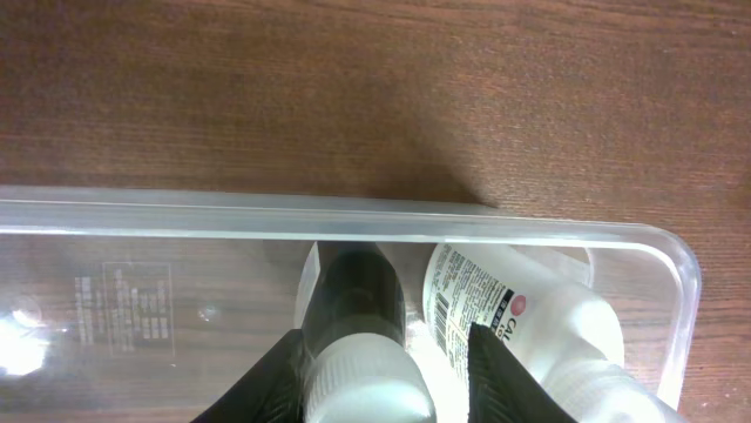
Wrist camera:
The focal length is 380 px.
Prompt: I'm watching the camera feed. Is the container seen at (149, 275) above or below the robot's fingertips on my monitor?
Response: above

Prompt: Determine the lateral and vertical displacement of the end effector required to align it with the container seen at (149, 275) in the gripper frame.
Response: 0.108 metres left and 0.034 metres down

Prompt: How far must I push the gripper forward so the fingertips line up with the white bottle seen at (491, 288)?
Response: 0.039 metres

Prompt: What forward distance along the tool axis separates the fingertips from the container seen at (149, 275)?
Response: 0.081 metres

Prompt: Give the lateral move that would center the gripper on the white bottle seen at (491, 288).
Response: 0.042 metres right

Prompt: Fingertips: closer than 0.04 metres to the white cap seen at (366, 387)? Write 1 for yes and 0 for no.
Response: 1

